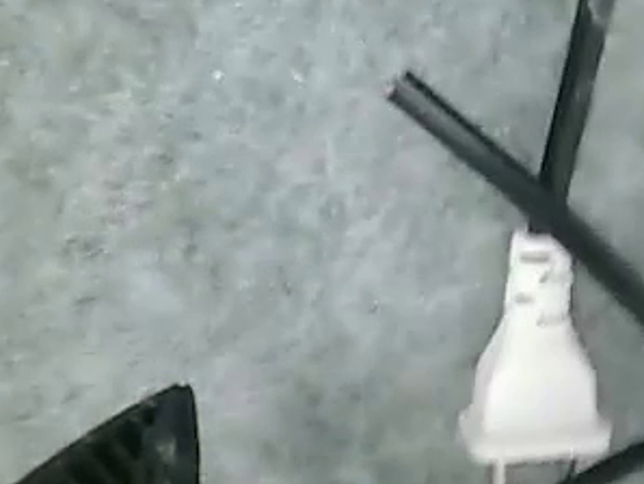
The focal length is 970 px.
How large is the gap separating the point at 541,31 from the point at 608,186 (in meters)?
0.03

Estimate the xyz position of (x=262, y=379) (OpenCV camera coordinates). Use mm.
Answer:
(-11, 25, 179)

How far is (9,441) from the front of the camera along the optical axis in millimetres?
183

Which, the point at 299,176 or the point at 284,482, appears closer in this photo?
the point at 299,176

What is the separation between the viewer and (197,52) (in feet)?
0.50

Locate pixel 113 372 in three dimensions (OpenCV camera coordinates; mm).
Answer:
(-38, 24, 177)

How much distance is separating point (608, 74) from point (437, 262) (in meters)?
0.04

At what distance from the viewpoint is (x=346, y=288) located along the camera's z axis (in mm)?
171

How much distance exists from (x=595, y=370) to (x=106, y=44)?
4.08 inches

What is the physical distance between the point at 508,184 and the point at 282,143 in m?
0.04

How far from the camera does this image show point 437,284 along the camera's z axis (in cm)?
17.2

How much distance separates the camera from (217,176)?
0.531 ft

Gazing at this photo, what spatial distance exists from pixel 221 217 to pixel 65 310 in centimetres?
3.3

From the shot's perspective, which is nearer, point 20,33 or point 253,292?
point 20,33

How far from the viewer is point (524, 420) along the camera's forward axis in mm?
184

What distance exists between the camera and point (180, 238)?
0.17m

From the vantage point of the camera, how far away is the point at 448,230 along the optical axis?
0.17 m

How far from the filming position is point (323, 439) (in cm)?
18.5

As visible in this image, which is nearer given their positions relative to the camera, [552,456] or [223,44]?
[223,44]

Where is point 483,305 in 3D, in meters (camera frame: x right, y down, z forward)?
(0.029, 0.011, 0.174)

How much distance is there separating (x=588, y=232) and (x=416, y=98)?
0.127 feet
